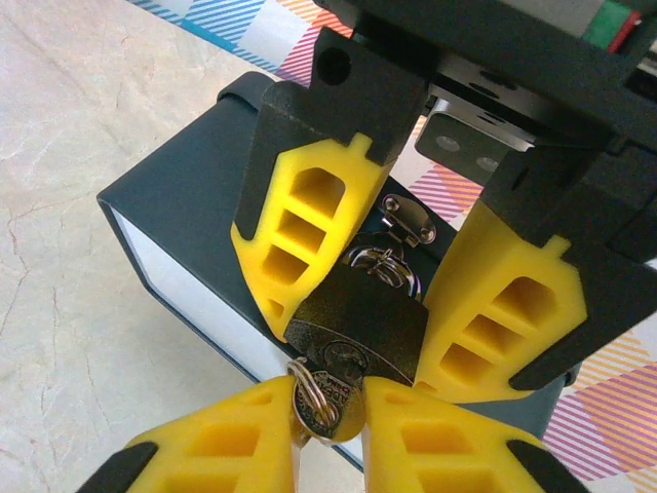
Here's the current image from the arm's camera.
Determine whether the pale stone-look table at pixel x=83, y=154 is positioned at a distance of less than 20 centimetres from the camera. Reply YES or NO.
NO.

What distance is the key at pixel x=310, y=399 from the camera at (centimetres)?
8.8 centimetres.

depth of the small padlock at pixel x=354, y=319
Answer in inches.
3.8 inches.

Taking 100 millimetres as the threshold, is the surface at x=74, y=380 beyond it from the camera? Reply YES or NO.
YES.

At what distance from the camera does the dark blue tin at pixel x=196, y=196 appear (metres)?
0.133 metres.

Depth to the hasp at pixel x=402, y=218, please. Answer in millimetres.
138 millimetres.

